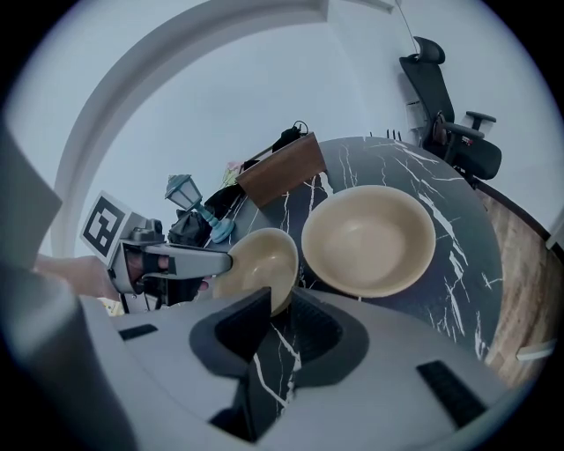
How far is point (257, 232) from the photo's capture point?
18.3 cm

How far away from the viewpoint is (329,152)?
373 mm

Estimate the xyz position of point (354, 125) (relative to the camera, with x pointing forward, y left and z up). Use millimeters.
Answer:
(634, -444, 593)

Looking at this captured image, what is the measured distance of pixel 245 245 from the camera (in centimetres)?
18.5

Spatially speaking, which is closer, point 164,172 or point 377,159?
point 377,159

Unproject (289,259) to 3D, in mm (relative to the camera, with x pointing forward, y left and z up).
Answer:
(163, -11, -45)

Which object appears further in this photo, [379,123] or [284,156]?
[379,123]

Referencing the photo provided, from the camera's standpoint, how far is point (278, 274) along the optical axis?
0.168 meters

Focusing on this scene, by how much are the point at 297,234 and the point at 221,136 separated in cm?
57.6

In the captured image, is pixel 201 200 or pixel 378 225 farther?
pixel 201 200

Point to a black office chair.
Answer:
(453, 132)

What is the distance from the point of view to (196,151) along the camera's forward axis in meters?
0.496

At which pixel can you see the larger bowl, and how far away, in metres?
[368,240], 0.135 metres

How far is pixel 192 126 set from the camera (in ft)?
1.424

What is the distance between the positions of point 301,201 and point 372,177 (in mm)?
145

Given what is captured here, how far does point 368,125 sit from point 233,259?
1.045 m

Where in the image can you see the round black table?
(459, 264)

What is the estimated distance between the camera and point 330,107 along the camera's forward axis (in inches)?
21.72

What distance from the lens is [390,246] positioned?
115 mm

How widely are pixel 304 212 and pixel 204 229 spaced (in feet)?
1.053
